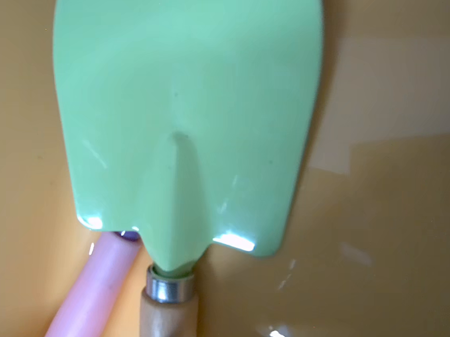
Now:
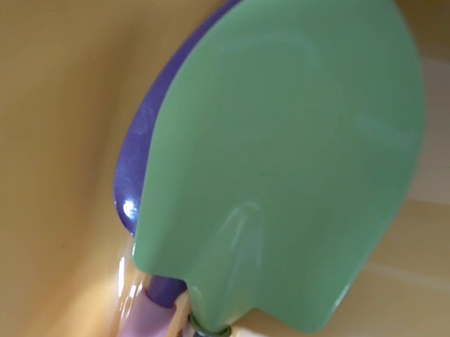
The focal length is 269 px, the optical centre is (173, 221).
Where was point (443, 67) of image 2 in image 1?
out of view
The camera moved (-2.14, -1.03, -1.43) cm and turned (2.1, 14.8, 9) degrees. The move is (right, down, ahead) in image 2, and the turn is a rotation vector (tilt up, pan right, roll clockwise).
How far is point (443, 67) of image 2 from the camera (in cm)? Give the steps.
Match in image 1: out of view, so can't triangulate
Depth ≈ 7.0 cm
